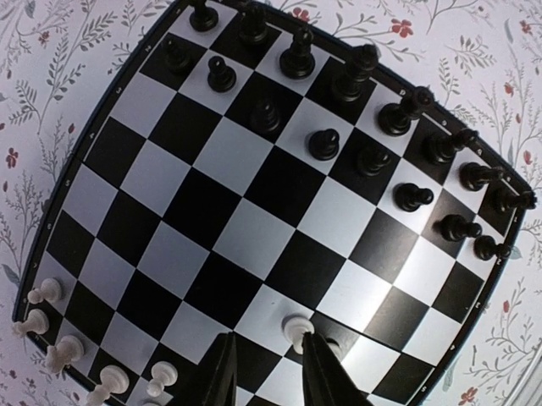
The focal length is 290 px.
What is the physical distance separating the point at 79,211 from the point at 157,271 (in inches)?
2.43

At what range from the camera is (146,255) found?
0.145 m

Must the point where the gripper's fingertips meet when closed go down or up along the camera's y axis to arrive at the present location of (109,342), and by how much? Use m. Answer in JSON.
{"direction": "down", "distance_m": 0.035}

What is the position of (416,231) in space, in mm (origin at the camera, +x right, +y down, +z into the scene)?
(82, 18, 145)

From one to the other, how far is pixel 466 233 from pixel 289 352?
0.378ft

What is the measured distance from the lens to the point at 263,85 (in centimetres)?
14.8

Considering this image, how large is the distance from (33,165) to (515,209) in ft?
1.125

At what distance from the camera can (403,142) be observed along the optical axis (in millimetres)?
147

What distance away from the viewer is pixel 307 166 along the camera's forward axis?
146mm

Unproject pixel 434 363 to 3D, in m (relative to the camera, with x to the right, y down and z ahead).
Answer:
(0.105, 0.104, 0.142)

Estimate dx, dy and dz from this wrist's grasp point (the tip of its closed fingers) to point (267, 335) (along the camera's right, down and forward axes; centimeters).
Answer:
(-0.1, 2.1, 5.0)

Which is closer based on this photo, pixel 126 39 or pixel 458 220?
pixel 458 220

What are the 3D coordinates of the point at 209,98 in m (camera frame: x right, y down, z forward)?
(-0.032, -0.055, 0.149)

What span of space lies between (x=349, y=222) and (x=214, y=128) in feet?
0.282

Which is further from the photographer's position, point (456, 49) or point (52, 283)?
point (456, 49)

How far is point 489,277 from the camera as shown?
0.144 metres

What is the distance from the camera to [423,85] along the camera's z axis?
0.166 metres

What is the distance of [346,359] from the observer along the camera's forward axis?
14.2cm

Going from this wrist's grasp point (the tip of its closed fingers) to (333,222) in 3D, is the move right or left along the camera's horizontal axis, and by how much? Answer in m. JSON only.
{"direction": "right", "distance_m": 0.033}

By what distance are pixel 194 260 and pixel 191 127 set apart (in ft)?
0.231

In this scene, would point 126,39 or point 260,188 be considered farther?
point 126,39

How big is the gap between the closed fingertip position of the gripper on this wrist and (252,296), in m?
0.051

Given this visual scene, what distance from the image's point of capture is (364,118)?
147mm

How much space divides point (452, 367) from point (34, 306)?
30.1cm

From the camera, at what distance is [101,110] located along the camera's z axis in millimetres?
150
